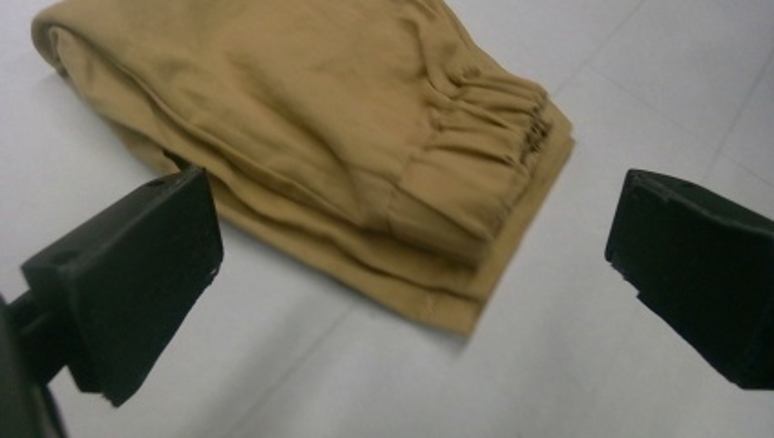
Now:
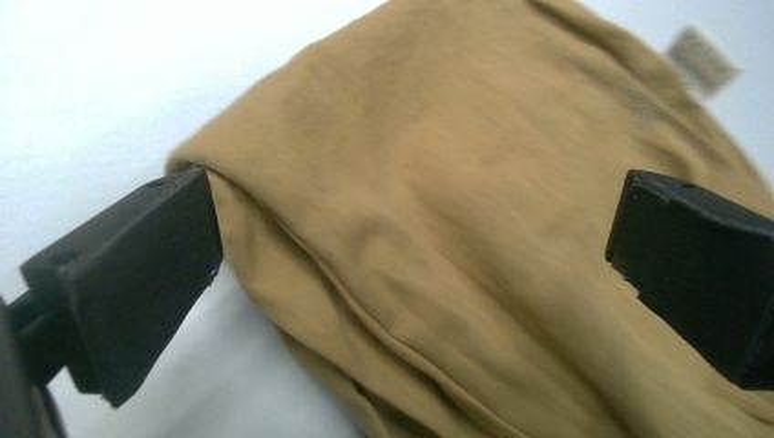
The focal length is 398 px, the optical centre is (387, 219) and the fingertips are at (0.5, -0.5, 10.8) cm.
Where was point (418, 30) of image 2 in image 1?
out of view
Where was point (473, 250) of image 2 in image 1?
[256, 80]
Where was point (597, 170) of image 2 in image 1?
[363, 38]
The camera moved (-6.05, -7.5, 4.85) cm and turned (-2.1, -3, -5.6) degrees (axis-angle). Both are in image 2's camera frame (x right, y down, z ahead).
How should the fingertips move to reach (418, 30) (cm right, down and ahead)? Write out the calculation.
Match in image 1: out of view, so can't triangulate
Estimated depth ≈ 16.1 cm
Right of the camera = (x - centre x) · depth / focal length = (418 - 387) · 16.1 / 398 = 1.3 cm
Down from the camera = (y - centre y) · depth / focal length = (30 - 219) · 16.1 / 398 = -7.6 cm
From the fingertips = (right, down, depth) - fingertips = (1.3, -7.6, 16.1) - (0.5, -0.5, 10.8) = (0.8, -7.1, 5.3) cm
Between the fingers? no
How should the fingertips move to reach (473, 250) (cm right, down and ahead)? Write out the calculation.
Match in image 1: (256, 80)
Lens distortion: small
With the camera's turn undone = (256, 80) rotated by (2.1, 3, 5.6) degrees = (292, 54)
Disparity in y = 54 - 250 = -196 px
Pixels from centre = 54 - 219 = -165 px
Depth = (focal length · move down - pixels from centre · move ahead) / disparity = (398 · (-7.5) - (-165) · 4.85) / (-196) = (-2985 - (-800.25)) / (-196) = -2184.75 / (-196) = 11.1 cm
Right of the camera = (x - centre x) · depth / focal length = (473 - 387) · 11.1 / 398 = 2.4 cm
Down from the camera = (y - centre y) · depth / focal length = (250 - 219) · 11.1 / 398 = 0.9 cm
From the fingertips = (right, down, depth) - fingertips = (2.4, 0.9, 11.1) - (0.5, -0.5, 10.8) = (1.9, 1.4, 0.3) cm
Between the fingers? maybe
